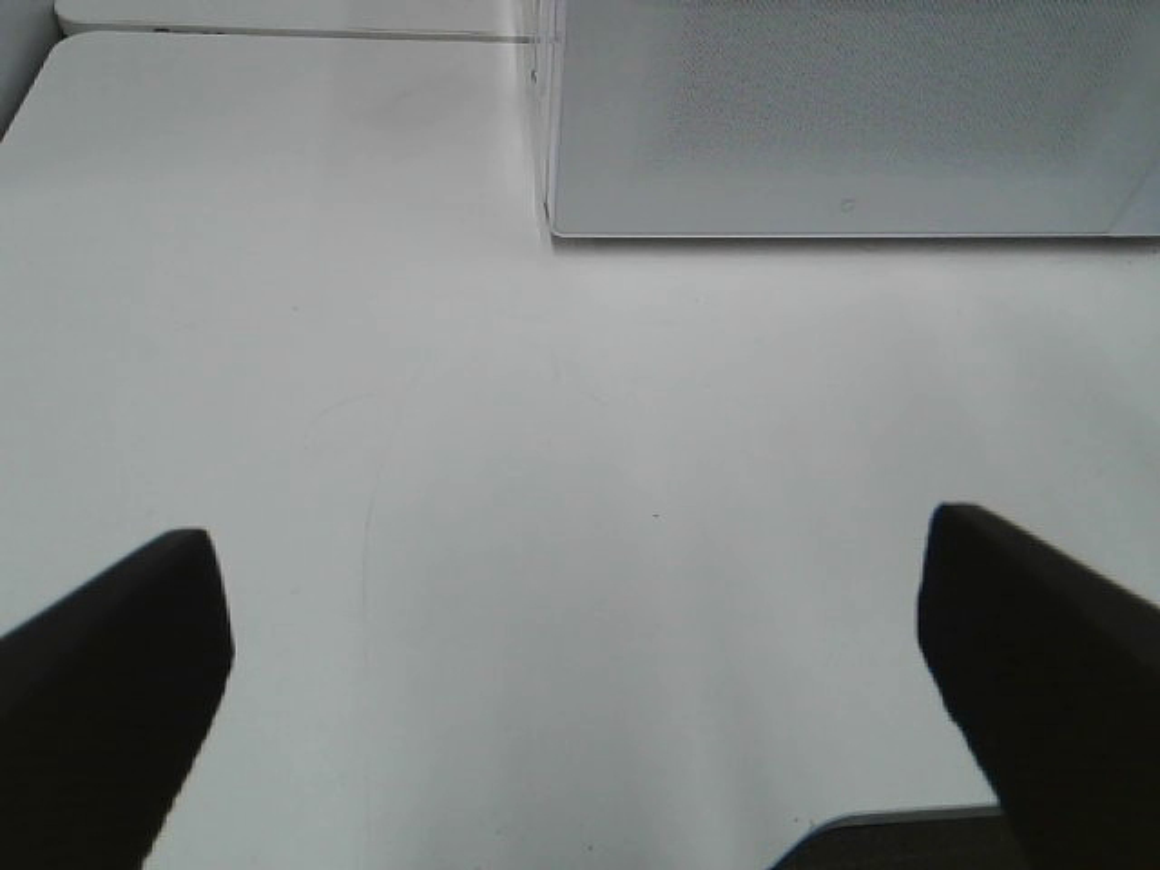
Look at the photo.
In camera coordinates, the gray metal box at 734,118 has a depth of 48.0 centimetres.
